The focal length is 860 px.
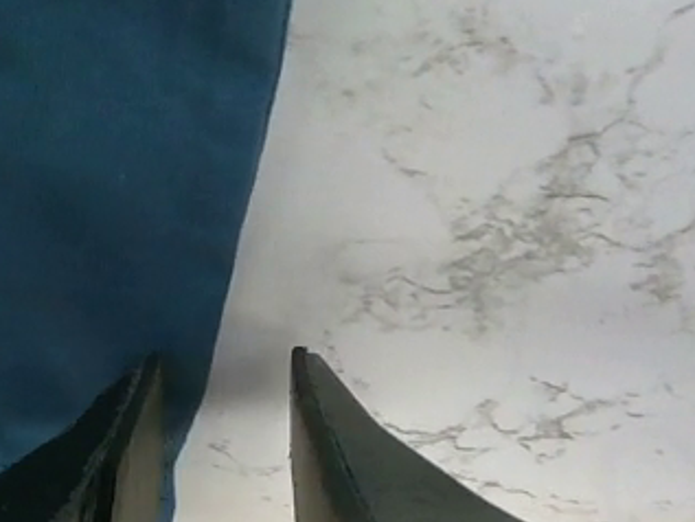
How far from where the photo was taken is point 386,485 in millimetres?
90

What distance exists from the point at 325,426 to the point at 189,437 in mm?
66

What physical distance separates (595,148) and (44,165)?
8.6 cm

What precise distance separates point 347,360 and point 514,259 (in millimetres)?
35

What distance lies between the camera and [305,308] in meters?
0.152

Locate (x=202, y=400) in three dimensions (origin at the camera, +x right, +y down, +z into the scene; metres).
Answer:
(-0.027, 0.026, 0.159)

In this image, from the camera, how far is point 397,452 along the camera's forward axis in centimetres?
10.0

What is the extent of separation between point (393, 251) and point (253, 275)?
2.4cm

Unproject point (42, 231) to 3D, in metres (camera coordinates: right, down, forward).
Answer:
(-0.049, -0.005, 0.133)

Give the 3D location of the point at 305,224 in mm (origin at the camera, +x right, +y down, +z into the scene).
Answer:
(-7, -6, 143)

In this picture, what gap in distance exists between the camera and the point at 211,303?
14.6 centimetres

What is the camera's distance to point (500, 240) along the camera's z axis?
5.87 inches

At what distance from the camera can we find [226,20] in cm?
12.0

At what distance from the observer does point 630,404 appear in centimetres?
17.4

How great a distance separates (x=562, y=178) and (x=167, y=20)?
6.8cm

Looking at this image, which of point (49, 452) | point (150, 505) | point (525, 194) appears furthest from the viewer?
point (525, 194)

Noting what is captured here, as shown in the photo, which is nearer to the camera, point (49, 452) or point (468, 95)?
point (49, 452)

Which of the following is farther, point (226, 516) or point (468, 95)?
point (226, 516)

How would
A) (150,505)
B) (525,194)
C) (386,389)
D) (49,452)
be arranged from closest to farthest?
(49,452), (150,505), (525,194), (386,389)

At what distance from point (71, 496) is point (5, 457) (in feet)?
0.266

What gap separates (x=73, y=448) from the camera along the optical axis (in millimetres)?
96

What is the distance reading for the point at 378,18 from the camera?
0.410 feet

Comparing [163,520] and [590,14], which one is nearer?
[590,14]
